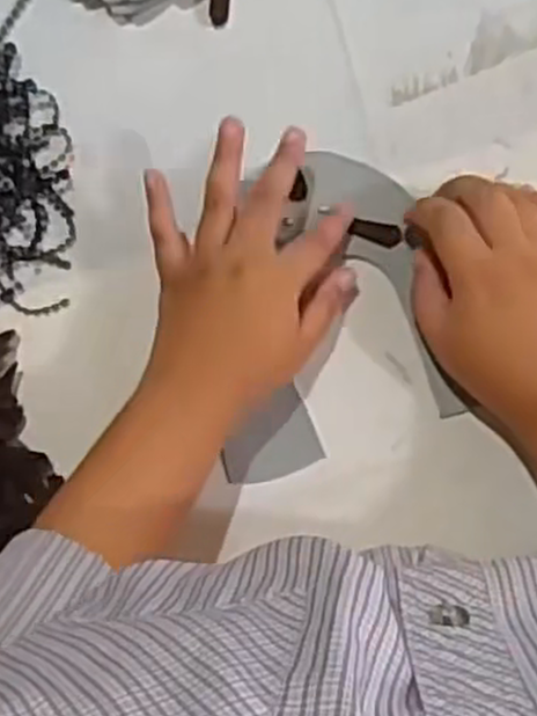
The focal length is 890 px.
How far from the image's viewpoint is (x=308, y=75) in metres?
0.513

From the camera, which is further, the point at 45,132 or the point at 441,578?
the point at 45,132

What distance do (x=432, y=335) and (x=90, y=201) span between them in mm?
202

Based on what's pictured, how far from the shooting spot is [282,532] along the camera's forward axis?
0.462 metres

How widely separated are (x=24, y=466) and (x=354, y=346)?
18.9 centimetres

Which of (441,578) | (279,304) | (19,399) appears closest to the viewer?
(441,578)

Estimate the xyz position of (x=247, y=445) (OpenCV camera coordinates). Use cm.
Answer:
(-1.2, 4.7, 47.8)

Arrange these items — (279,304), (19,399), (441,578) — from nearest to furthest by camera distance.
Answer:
1. (441,578)
2. (279,304)
3. (19,399)

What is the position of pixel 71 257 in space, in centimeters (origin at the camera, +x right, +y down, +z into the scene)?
(-11.0, -5.5, 50.4)

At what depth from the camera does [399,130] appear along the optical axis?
505 mm

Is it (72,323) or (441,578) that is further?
(72,323)

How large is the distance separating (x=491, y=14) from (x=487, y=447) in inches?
8.99

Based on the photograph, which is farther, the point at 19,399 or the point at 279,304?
the point at 19,399

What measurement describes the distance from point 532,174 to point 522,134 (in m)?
0.022

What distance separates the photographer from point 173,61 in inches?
20.48

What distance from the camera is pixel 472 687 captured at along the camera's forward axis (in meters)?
0.228

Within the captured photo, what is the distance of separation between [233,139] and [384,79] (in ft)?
0.343

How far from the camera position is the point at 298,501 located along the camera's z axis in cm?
46.5

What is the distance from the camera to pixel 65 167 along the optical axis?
20.17 inches

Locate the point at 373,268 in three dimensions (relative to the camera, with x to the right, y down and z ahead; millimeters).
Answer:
(55, -46, 491)

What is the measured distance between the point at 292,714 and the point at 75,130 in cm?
39.6

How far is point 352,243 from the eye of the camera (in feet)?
1.615

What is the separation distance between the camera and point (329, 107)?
508 millimetres
